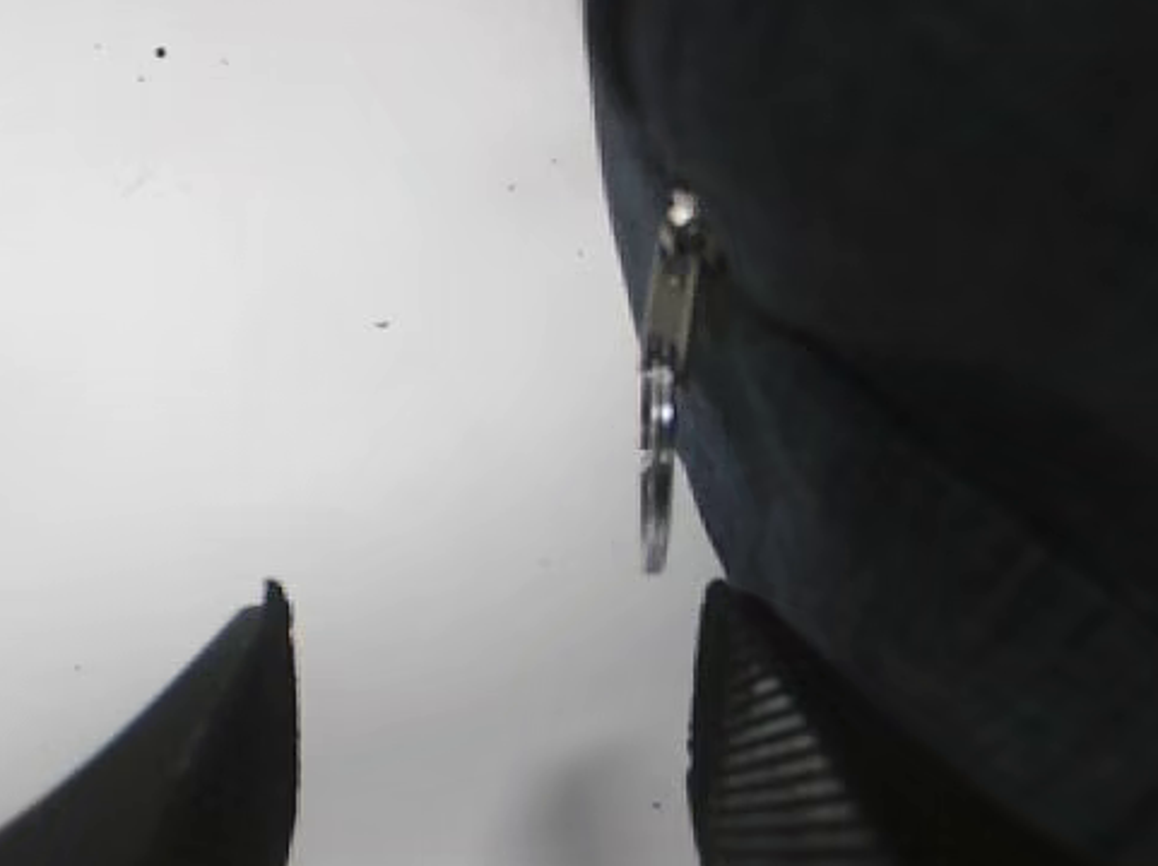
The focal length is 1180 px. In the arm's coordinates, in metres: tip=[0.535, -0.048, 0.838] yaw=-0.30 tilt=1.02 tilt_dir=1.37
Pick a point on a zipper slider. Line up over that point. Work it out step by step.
Zipper slider: at (682, 256)
Going straight down, the gripper lands at: (557, 838)
Gap right in the image: about 0.023 m
Gap up in the image: about 0.030 m
Image right, in the arm's axes = (cos(yaw), sin(yaw)) = (cos(-0.30), sin(-0.30)) = (0.955, -0.296)
Image up, in the arm's axes = (-sin(yaw), cos(yaw)) = (0.296, 0.955)
Move = gap right * image right + gap up * image up = 0.023 * (0.955, -0.296) + 0.030 * (0.296, 0.955) = (0.031, 0.022) m
Goal = tip + move = (0.535, -0.048) + (0.031, 0.022) = (0.566, -0.026) m
Distance to move = sqrt(0.031^2 + 0.022^2) = 0.038 m
Already lined up (within 0.02 m)? 0.038 >= 0.02, so no
